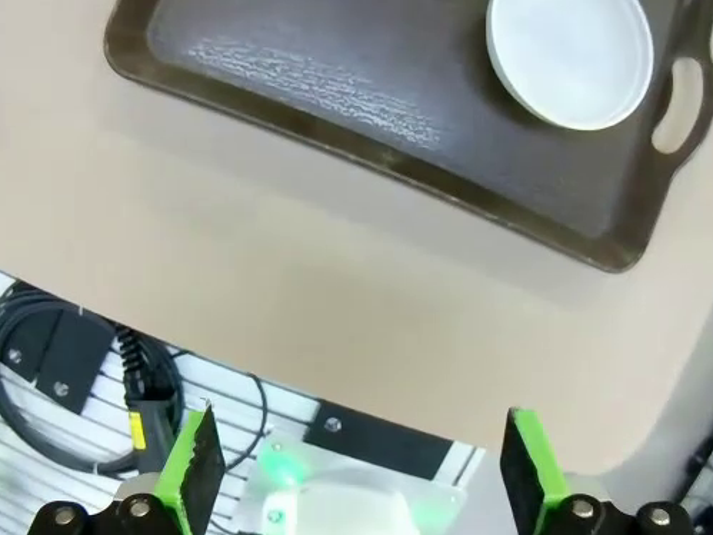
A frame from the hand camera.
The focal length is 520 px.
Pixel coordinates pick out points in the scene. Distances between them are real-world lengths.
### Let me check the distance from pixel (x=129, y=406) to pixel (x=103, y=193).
About 23.8 cm

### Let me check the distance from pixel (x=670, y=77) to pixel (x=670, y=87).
About 0.8 cm

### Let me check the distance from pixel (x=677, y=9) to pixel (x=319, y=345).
About 38.4 cm

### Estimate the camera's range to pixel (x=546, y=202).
About 34.4 cm

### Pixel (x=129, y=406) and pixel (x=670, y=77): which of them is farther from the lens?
Pixel (x=129, y=406)

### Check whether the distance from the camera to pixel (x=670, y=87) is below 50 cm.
Yes

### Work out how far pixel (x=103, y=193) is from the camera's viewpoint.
About 31.6 cm

